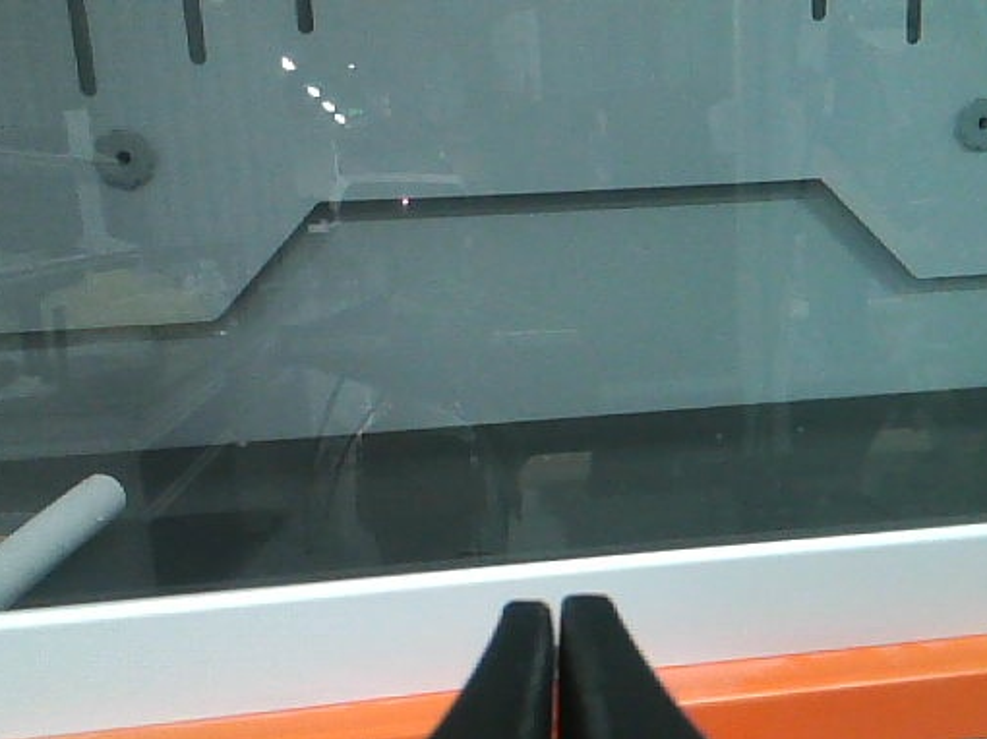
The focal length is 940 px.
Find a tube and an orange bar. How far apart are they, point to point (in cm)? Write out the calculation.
Tube: pixel (45, 544), depth ≈ 61.9 cm
Orange bar: pixel (964, 678), depth ≈ 28.6 cm
Gap across the image ≈ 45.5 cm
Depth gap = 61.9 - 28.6 = 33.3 cm
Straight-line distance = sqrt(gap across the image^2 + depth gap^2) = sqrt(45.5^2 + 33.3^2) = 56.4 cm
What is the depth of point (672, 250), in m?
0.99
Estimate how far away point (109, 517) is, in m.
0.71
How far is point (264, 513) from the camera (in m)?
0.76
